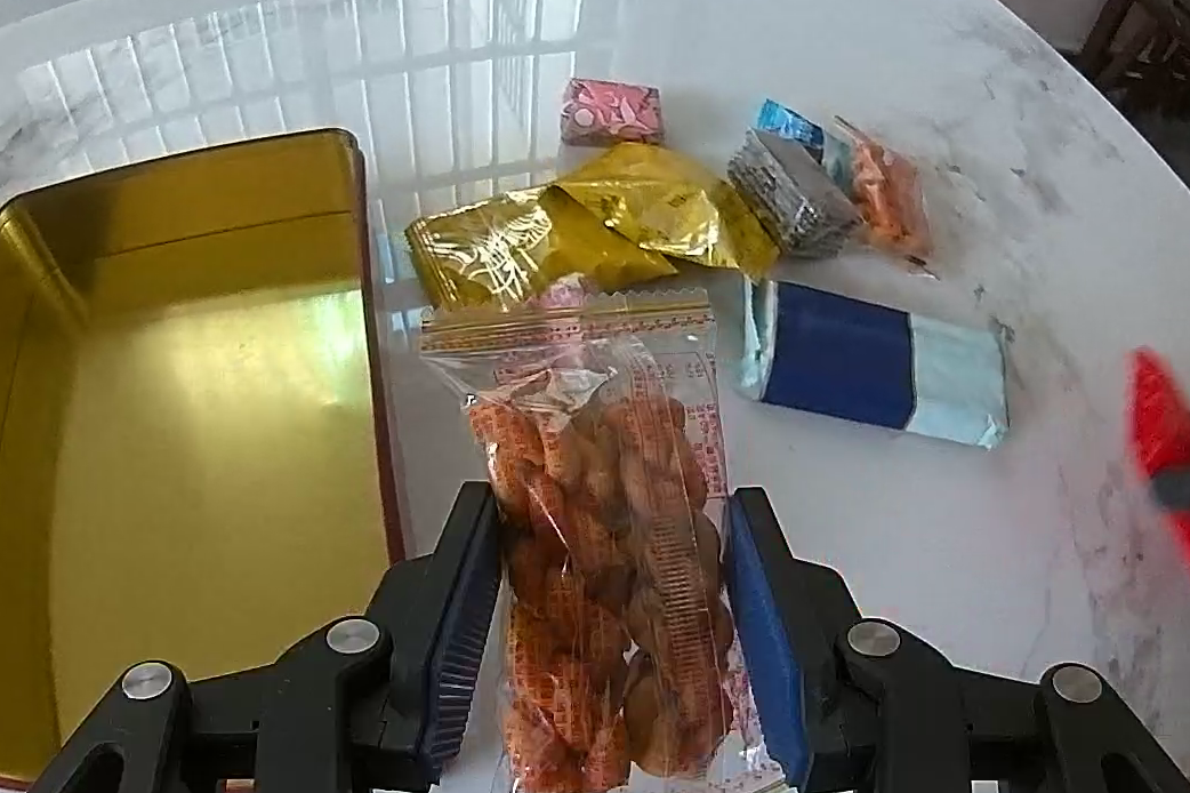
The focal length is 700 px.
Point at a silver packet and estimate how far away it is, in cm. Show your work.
Location: (787, 191)
Endpoints: (747, 133), (836, 253)
Apparent size = √((836 - 747)² + (253 - 133)²) = 149 px
True size ≈ 7.0 cm
Depth = focal length × true size / apparent size = 700 × 7.0 / 149 = 32.9 cm
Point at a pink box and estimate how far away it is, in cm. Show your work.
Location: (610, 112)
Endpoints: (561, 112), (661, 112)
Apparent size = 661 - 561 = 100 px
True size ≈ 5.0 cm
Depth = focal length × true size / apparent size = 700 × 5.0 / 100 = 35.0 cm
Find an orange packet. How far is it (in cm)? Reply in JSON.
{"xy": [886, 191], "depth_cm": 32.1}
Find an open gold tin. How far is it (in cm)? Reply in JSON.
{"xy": [149, 415], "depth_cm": 22.8}
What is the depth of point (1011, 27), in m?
0.563
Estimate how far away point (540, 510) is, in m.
0.108
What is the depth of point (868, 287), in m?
0.313
